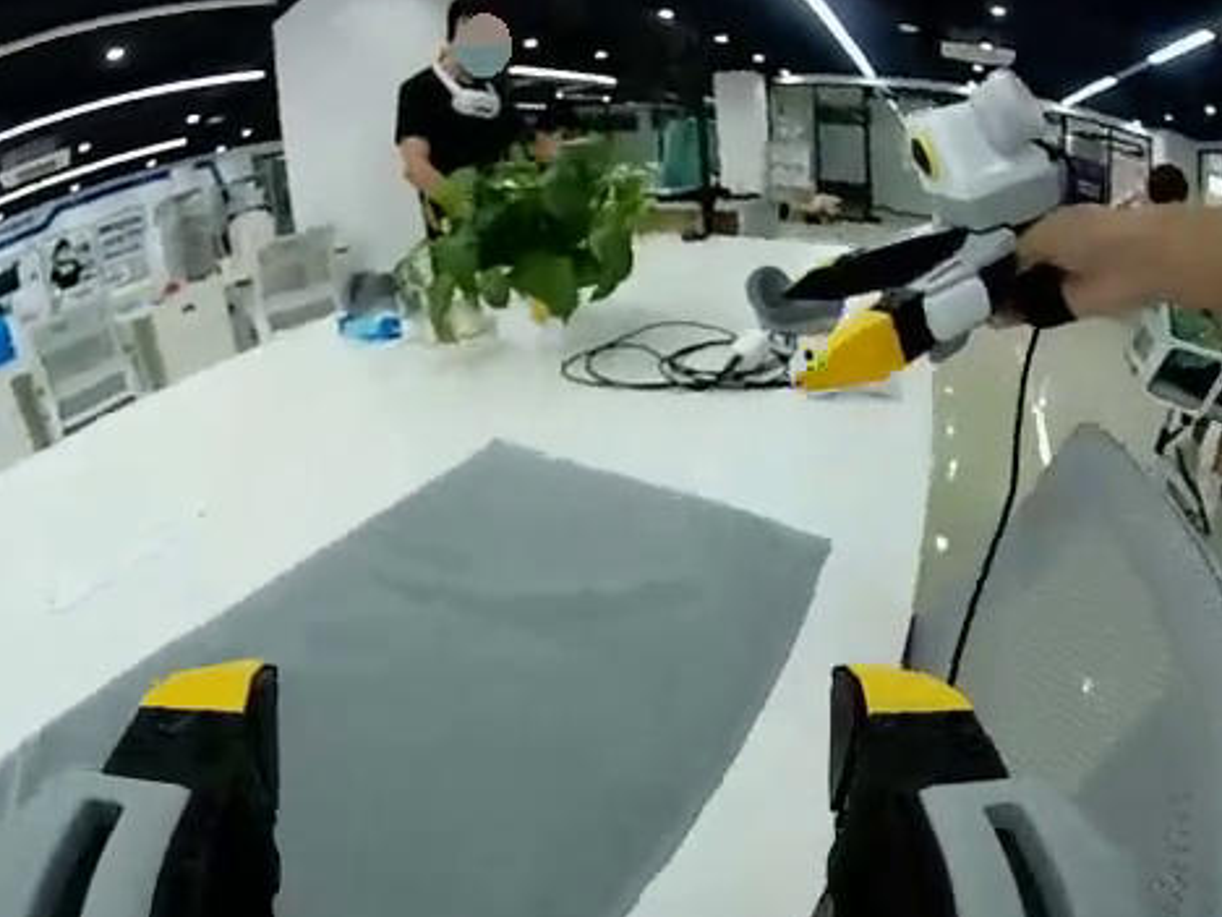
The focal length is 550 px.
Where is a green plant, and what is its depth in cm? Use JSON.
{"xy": [541, 231], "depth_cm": 69.9}
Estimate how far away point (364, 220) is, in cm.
306.4
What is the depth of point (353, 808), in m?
0.22
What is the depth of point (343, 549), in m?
0.42
